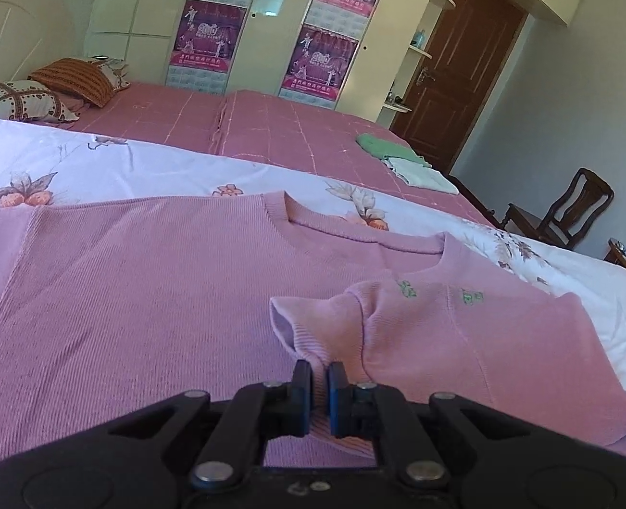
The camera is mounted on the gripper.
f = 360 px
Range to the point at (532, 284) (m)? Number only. 0.365
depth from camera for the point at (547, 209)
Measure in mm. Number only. 2324
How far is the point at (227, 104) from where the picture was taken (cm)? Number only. 144.9
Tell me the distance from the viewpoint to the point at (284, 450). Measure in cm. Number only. 12.5
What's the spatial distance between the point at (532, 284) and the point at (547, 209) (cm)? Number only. 252.4
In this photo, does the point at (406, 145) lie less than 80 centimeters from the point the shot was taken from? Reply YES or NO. NO
